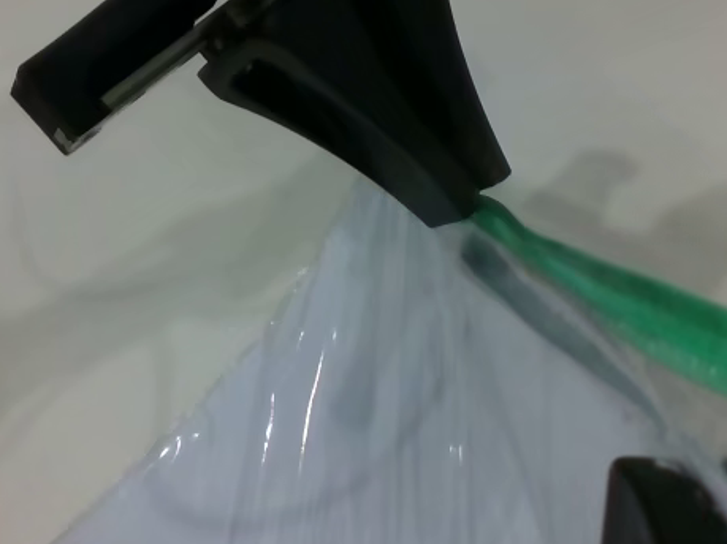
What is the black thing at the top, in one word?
Gripper
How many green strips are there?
There is one green strip.
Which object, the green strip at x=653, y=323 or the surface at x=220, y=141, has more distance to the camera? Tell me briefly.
The surface at x=220, y=141 is further.
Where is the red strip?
There's no red strip; the strip on the right is green.
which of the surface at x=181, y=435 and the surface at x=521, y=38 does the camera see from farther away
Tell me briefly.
The surface at x=521, y=38 is more distant.
